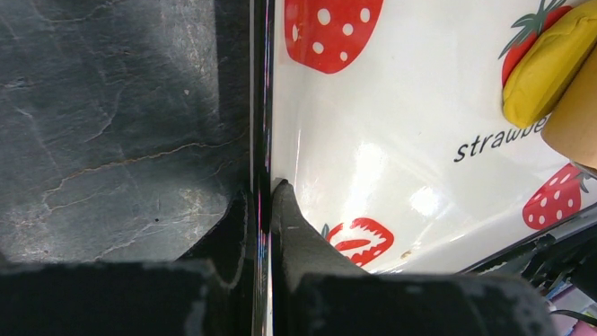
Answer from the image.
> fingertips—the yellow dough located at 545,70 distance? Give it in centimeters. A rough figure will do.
15 centimeters
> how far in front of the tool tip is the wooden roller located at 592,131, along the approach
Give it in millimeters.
44 millimeters
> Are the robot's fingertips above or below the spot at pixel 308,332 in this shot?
Above
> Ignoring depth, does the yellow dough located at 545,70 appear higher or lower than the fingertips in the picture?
Higher
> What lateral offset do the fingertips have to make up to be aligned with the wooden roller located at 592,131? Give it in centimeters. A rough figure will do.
Right 16 centimeters
